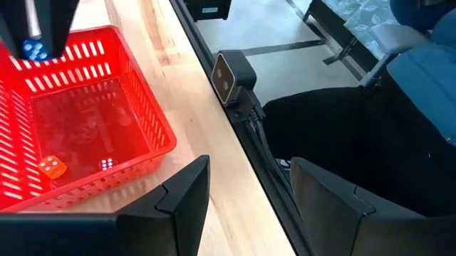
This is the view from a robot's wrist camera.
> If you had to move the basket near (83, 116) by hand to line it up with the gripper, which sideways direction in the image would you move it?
right
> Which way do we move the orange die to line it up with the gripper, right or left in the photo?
right
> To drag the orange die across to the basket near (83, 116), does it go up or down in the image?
up
